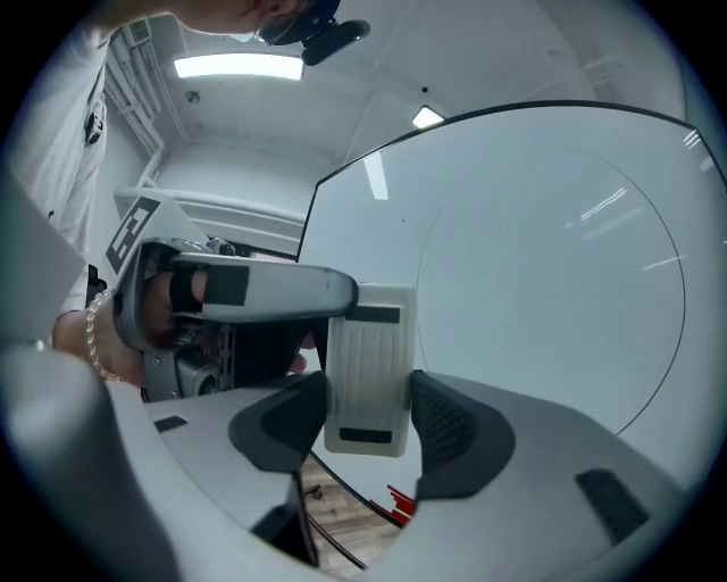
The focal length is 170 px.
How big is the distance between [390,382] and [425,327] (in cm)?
18.2

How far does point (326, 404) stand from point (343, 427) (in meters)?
0.018

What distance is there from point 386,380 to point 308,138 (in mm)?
2693

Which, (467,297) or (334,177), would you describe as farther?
(334,177)

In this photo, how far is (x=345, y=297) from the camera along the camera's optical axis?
8.6cm

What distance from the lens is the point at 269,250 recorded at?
2.198 meters

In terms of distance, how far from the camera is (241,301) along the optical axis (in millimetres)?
64

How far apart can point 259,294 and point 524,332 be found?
10.48 inches

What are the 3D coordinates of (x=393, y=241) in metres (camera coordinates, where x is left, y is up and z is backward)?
(-0.052, 0.091, -0.324)

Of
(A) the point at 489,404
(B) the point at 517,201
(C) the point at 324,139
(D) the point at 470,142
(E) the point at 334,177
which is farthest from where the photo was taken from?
(C) the point at 324,139

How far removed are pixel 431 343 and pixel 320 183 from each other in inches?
26.15

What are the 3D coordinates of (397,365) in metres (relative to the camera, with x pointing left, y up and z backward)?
(-0.017, -0.043, -0.089)

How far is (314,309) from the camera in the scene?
78 mm

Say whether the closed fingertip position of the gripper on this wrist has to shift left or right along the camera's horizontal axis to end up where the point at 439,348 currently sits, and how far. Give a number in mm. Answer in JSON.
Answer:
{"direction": "right", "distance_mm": 112}

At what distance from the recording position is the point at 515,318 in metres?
0.176

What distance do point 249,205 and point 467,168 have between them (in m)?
1.885

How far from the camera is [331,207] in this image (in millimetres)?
504

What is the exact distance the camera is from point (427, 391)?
7.2 centimetres

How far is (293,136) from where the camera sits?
1.708 metres

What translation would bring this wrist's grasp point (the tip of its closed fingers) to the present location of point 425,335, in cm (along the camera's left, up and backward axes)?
(-9.6, -2.0, -14.2)

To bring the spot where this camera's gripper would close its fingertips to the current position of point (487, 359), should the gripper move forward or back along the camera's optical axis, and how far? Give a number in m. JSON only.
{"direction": "forward", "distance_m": 0.081}

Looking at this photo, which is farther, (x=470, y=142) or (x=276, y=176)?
(x=276, y=176)

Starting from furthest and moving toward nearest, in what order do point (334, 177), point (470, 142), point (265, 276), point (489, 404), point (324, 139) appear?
point (324, 139), point (334, 177), point (470, 142), point (265, 276), point (489, 404)

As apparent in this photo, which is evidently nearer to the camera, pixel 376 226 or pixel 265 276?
pixel 265 276

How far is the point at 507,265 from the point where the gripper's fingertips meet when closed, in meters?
0.230

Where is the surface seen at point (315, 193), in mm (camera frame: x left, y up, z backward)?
(202, 369, -607)

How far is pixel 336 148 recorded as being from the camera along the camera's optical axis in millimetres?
1881
